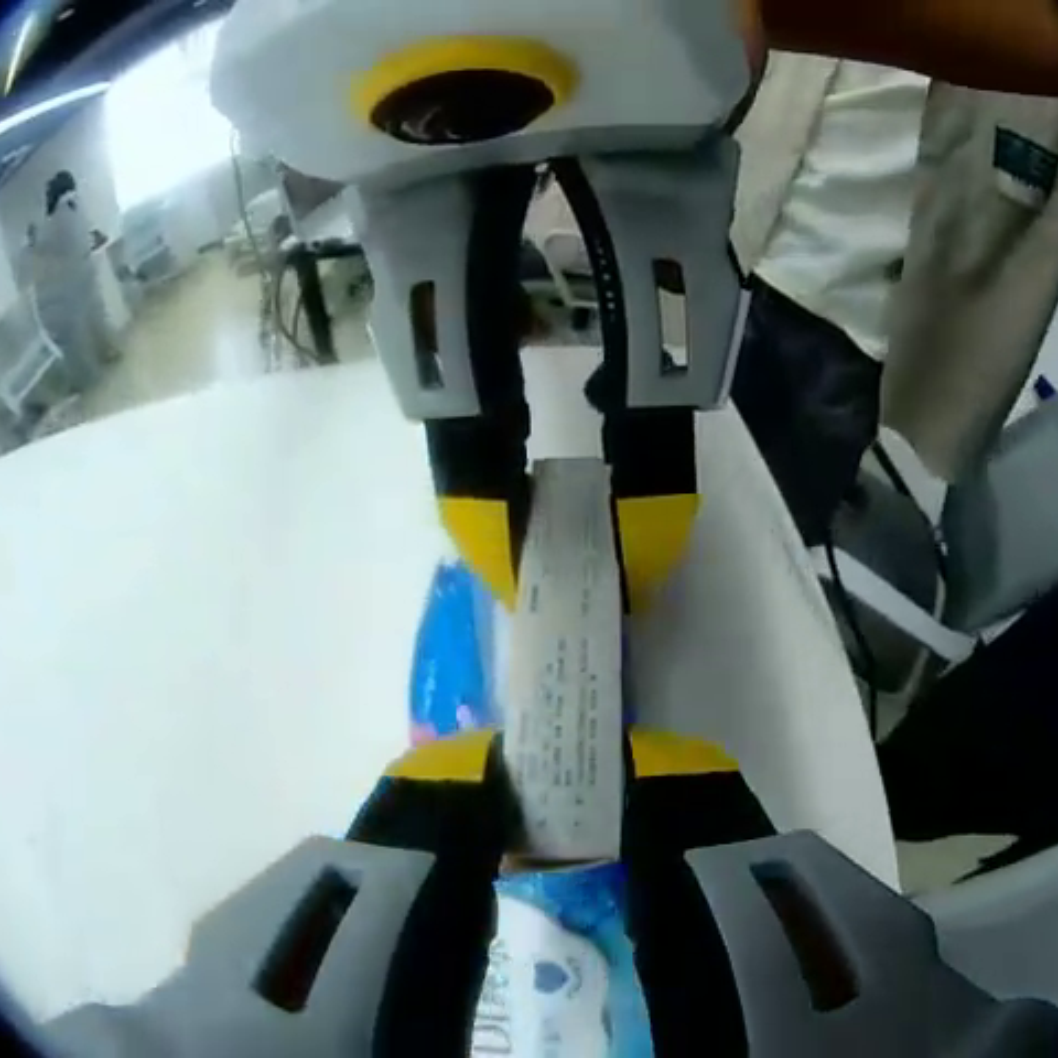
To get to the narrow white printed strip in this view, which way must the pale shirt near [836, 247] slide, left or right?
a) right b) left
b

With respect to the picture, does the pale shirt near [836, 247] head down or up to reach the narrow white printed strip?
a) down b) up
a

Destination is the pale shirt near [836, 247]. Moving the narrow white printed strip there: closer to the camera or farther from the camera?
a) farther b) closer
a

Estimate the width of the narrow white printed strip: is it above 7 cm?
a) No b) Yes
a

